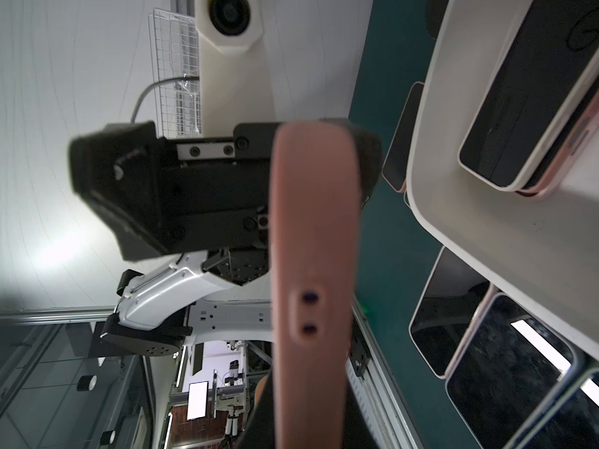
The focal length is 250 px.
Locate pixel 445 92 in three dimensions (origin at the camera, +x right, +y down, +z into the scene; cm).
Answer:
(14.3, -12.1, 24.5)

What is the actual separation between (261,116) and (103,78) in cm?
58.8

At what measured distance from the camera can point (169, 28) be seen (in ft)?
1.458

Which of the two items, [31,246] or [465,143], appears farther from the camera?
[31,246]

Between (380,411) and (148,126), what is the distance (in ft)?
1.689

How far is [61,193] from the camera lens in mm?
613

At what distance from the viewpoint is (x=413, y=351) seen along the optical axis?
0.369m

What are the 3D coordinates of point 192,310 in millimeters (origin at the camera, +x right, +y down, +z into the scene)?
(-178, 134, 424)

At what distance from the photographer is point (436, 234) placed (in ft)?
0.791

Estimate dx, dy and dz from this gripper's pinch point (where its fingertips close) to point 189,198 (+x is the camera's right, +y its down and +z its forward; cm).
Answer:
(-5.7, -6.1, 3.2)

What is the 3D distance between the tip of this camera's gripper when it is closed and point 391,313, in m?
0.370

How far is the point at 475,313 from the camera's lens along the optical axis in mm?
278

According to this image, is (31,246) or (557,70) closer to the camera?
(557,70)

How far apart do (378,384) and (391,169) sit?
351 millimetres

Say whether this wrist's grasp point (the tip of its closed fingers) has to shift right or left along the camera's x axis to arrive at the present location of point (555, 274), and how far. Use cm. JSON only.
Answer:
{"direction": "right", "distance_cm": 19.0}

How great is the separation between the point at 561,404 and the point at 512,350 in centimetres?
4.4

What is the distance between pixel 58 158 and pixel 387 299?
30.15 inches

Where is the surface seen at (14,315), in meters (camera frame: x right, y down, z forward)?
(-0.844, 0.251, 0.751)

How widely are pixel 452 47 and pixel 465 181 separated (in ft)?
0.406

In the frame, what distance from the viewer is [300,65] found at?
1.912 feet

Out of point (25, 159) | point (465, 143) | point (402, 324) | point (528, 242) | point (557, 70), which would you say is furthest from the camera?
point (25, 159)

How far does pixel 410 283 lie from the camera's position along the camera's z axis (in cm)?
38.0

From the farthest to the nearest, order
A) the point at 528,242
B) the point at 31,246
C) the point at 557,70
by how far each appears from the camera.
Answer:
the point at 31,246 → the point at 528,242 → the point at 557,70

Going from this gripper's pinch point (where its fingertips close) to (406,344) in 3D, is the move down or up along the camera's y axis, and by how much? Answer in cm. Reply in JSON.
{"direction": "down", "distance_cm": 12.0}

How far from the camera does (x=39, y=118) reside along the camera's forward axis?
21.21 inches

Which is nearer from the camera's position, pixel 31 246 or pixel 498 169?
pixel 498 169

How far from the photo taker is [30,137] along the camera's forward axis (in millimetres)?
553
